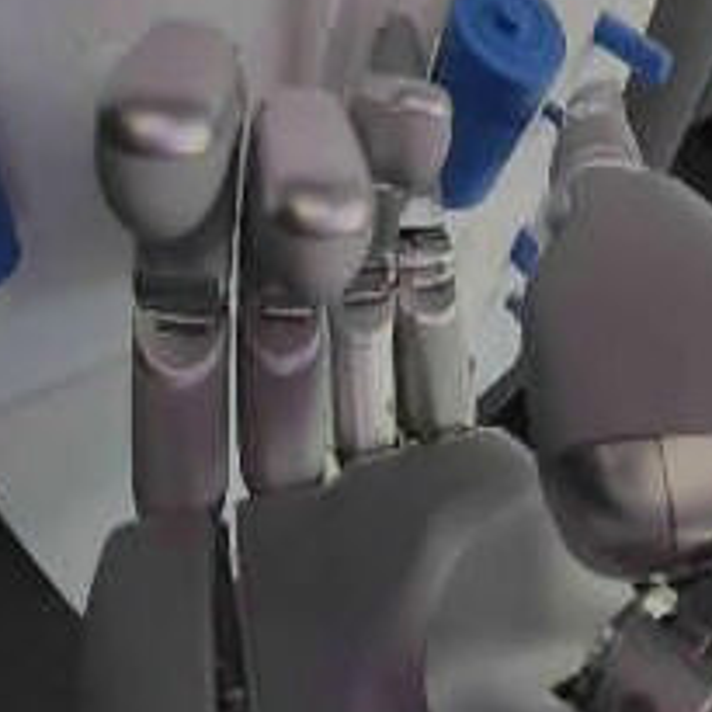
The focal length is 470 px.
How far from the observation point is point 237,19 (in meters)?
0.105

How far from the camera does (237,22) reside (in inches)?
4.17

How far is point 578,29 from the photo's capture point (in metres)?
0.192

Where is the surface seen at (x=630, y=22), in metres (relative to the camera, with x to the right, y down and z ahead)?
(0.172, -0.163, 0.225)

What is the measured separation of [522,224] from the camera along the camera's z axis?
27.4cm

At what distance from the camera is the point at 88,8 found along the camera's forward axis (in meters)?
0.085

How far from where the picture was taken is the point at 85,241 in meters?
0.119

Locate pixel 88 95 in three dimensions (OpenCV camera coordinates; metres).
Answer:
(-0.067, -0.044, 0.098)

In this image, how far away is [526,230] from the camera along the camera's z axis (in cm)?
27.0

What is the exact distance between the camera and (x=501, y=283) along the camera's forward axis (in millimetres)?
312

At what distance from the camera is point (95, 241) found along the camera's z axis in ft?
0.397
